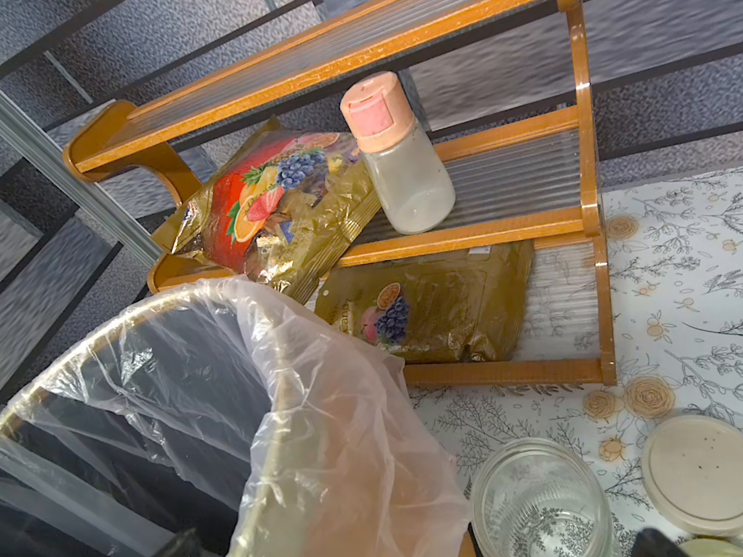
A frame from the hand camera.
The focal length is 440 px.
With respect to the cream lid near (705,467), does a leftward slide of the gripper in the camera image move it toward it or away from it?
away from it
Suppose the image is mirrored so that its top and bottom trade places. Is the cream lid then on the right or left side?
right
